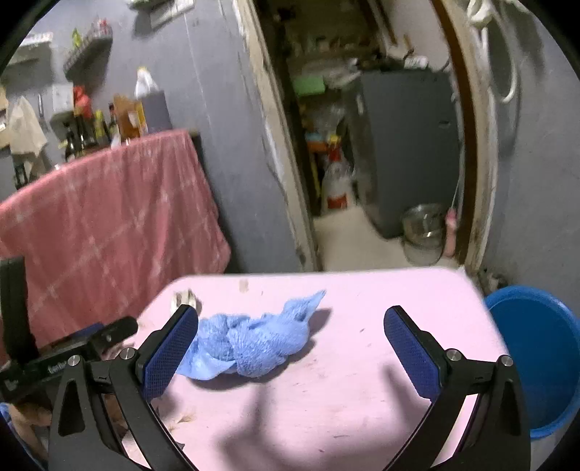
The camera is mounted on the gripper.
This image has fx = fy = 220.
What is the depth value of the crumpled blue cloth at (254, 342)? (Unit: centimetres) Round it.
16 cm or so.
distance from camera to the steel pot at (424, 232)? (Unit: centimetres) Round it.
Looks like 80 cm.
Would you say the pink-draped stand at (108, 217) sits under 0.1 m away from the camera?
no
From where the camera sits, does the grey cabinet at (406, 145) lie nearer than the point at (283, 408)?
no
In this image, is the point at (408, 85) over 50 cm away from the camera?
yes
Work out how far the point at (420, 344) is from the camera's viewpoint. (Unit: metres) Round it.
I'd say 0.07 m.
